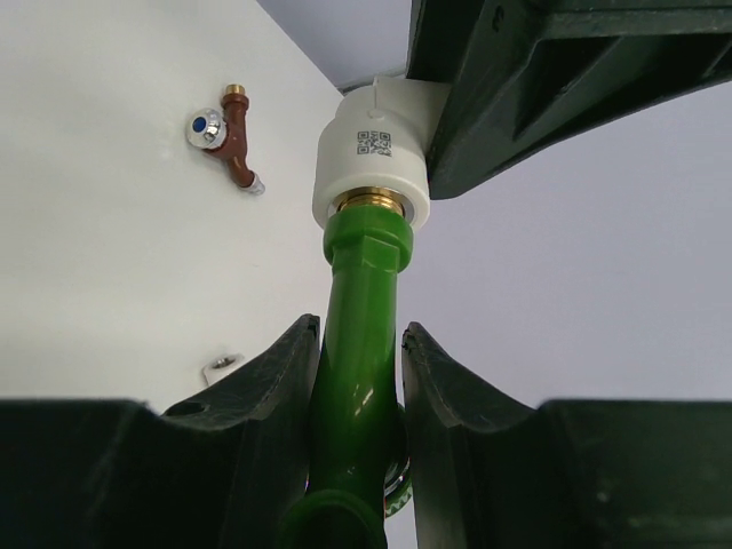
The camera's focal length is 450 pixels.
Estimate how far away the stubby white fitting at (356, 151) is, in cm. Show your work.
Actual size ~ 3.6 cm
Edges: (318, 145), (424, 162)
Apparent size = sqrt((424 - 318)**2 + (162 - 145)**2) = 107 px
Distance = focal length * actual size / apparent size = 450 * 3.6 / 107 = 15.1 cm
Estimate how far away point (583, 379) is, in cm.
59.4
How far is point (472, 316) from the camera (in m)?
0.675
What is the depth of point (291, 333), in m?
0.127
